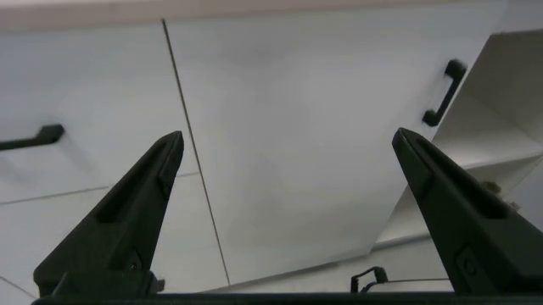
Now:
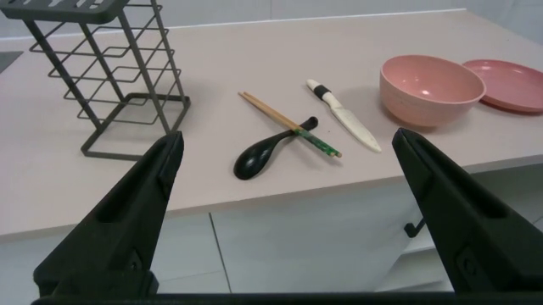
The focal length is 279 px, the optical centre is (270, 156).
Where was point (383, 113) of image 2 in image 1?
out of view
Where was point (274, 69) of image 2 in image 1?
out of view
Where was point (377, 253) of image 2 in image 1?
[386, 162]
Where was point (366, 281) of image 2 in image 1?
[373, 217]
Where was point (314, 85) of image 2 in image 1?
out of view
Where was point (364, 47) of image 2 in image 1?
out of view
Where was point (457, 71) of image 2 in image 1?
out of view
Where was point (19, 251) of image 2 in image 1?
out of view
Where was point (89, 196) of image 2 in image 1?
out of view
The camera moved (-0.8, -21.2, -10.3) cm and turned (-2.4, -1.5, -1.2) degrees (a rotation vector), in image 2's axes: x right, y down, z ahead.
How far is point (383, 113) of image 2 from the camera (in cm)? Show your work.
In image 1: out of view, so can't triangulate
Depth by eye ≈ 46.7 cm
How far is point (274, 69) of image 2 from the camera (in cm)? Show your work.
In image 1: out of view, so can't triangulate
Depth by eye ≈ 58.7 cm
